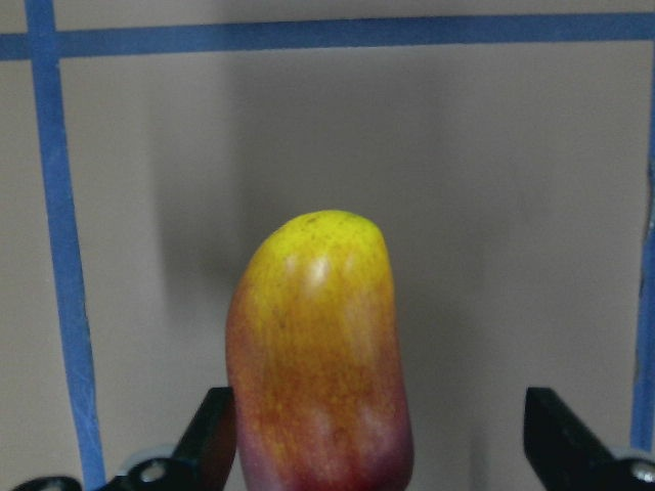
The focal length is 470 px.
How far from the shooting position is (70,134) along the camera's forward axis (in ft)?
0.598

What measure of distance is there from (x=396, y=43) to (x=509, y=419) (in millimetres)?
161

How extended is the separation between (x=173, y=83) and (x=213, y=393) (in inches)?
4.55

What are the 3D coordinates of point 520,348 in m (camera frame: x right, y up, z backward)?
(0.079, -0.042, -0.198)

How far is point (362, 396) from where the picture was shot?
0.487 ft

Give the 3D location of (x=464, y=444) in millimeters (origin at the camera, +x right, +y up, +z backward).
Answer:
(57, -84, -203)

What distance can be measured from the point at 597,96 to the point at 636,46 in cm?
2.4

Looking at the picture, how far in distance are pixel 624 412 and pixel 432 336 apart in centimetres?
9.1

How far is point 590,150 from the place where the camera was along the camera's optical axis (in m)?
0.188

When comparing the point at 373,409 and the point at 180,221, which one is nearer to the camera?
the point at 373,409

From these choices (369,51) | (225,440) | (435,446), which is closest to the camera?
(225,440)

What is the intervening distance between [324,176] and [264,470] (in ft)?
0.351

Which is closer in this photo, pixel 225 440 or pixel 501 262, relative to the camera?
pixel 225 440

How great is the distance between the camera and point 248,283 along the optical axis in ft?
0.510

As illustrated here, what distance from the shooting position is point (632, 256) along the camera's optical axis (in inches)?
7.62

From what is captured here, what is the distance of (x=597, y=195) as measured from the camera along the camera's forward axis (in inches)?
7.48

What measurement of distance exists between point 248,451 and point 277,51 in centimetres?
14.3

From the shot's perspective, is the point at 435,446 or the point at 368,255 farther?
the point at 435,446

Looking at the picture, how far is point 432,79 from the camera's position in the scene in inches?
7.19

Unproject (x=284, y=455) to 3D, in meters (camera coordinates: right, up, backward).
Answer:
(-0.014, -0.065, -0.149)

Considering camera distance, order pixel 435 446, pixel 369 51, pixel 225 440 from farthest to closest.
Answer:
1. pixel 435 446
2. pixel 369 51
3. pixel 225 440

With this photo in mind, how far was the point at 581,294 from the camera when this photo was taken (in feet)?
0.641

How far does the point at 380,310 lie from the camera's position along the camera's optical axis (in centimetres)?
15.2
